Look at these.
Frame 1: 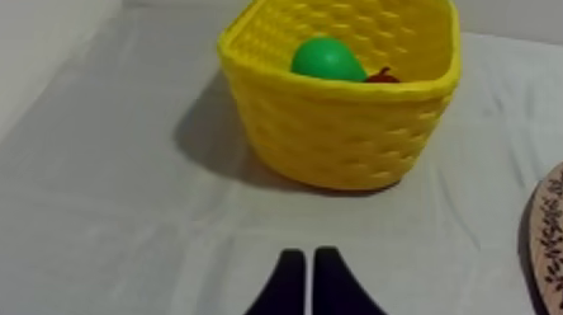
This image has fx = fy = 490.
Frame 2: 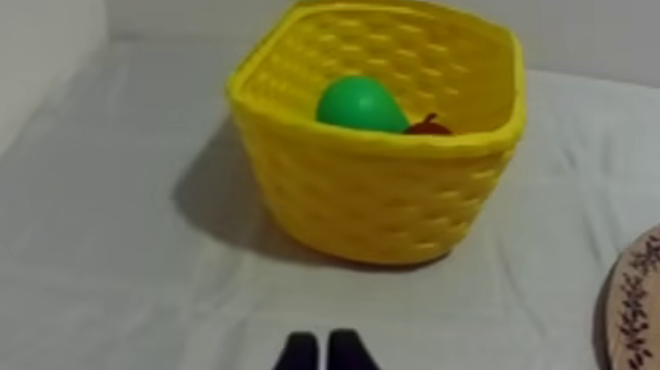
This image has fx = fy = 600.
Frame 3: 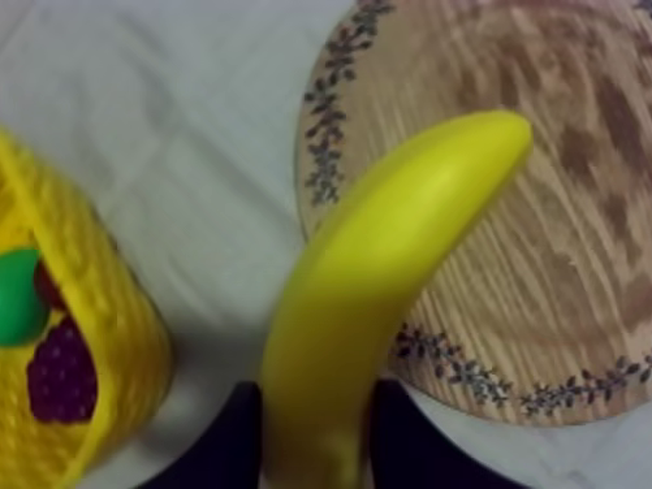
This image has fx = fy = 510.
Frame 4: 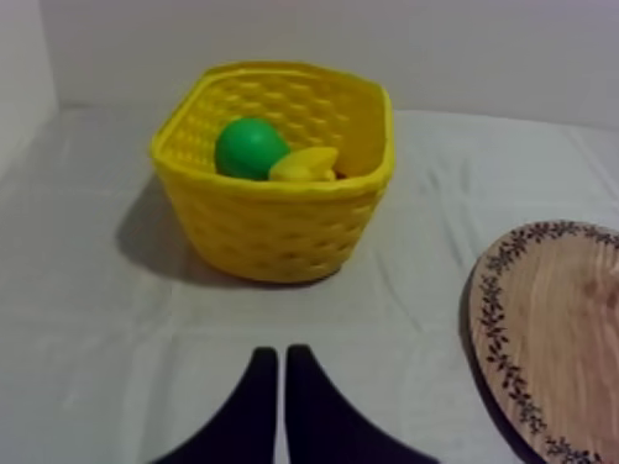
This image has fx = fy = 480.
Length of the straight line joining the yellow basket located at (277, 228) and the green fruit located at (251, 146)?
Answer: roughly 12.0cm
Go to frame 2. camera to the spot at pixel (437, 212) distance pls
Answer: roughly 35.5cm
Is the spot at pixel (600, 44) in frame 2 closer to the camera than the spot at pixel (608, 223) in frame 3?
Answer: no
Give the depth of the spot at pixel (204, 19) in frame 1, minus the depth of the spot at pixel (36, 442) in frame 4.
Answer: 38.8cm
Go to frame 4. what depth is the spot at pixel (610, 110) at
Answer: roughly 66.3cm
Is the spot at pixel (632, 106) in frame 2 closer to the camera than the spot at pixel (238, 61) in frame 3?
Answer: no
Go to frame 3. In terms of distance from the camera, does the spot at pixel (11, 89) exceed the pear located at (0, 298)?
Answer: yes
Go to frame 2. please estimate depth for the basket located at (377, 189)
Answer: roughly 34.1cm
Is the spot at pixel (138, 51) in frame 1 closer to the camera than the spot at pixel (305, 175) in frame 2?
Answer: no
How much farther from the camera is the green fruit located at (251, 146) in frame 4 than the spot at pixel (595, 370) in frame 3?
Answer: 14.1cm
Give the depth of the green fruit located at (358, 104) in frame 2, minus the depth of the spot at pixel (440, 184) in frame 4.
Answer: -8.9cm
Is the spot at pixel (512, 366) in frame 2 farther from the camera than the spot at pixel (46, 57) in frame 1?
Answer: no
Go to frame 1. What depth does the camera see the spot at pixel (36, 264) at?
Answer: roughly 33.3cm
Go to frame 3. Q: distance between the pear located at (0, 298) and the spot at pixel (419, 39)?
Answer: roughly 32.9cm
